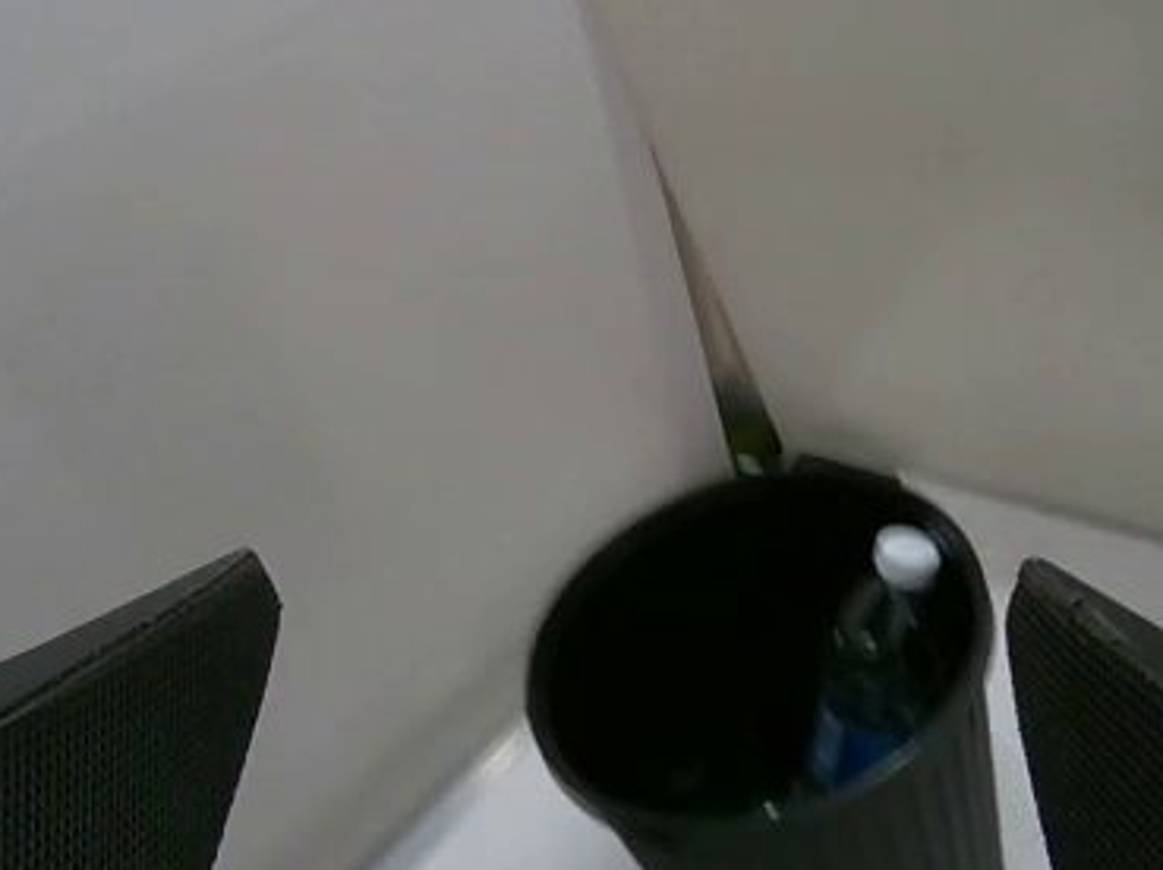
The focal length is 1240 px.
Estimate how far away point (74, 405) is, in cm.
70.3
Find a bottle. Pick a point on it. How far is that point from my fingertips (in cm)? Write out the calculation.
Where the fingertips would meet: pixel (635, 585), depth ≈ 14.9 cm
Bottle: pixel (880, 657), depth ≈ 65.0 cm
Ahead = object depth - fingertip depth = 65.0 - 14.9 = 50.1 cm
Right of the fingertips ≈ 10.8 cm
Down from the fingertips ≈ 9.4 cm
Total distance = √(ahead² + right² + down²) = √(50.1² + 10.8² + 9.4²) = 52.1 cm
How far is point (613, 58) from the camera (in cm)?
91.9
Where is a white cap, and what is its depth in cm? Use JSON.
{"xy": [909, 556], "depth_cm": 62.7}
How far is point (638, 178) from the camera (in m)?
0.973
